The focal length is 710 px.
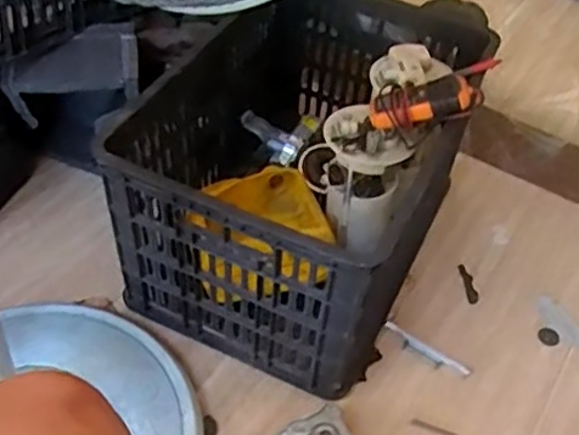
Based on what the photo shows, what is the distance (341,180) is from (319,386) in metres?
0.260

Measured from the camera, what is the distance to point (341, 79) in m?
1.076

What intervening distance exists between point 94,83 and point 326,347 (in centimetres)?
43.2

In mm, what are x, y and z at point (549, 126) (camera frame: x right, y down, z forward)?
(454, -159, 1249)

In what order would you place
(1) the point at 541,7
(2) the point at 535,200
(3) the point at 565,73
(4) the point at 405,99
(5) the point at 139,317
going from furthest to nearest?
(1) the point at 541,7 > (3) the point at 565,73 > (2) the point at 535,200 > (5) the point at 139,317 > (4) the point at 405,99

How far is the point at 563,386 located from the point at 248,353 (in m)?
0.397

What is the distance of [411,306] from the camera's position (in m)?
0.956

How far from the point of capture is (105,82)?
0.897 meters

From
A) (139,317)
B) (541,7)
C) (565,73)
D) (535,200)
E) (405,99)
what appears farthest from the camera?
(541,7)

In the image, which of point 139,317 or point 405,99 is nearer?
point 405,99

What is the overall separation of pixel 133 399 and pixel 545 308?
0.556 meters

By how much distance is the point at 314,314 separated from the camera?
2.492 feet

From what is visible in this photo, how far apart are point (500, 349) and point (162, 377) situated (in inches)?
17.11

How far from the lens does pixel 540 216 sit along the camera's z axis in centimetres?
107.8

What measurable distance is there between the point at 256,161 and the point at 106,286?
0.297m

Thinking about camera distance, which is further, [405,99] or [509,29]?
[509,29]

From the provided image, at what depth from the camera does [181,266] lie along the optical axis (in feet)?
2.656

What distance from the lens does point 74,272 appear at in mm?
956

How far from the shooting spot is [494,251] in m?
1.030

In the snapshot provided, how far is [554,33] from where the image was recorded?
1455 mm

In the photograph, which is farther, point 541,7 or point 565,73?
point 541,7

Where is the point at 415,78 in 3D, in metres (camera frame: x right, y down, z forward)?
(0.155, -0.171, 0.884)

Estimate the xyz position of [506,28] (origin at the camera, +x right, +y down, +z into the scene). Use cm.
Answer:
(44.2, -38.3, 145.8)
